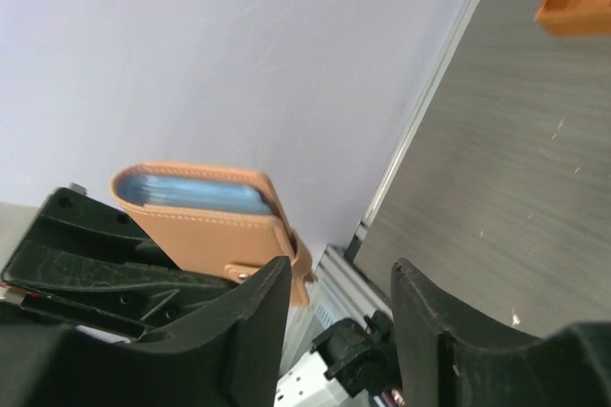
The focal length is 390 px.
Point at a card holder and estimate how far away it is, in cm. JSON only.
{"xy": [217, 225], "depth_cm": 16.4}
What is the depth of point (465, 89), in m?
0.61
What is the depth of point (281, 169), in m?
0.69
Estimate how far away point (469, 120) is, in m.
0.58
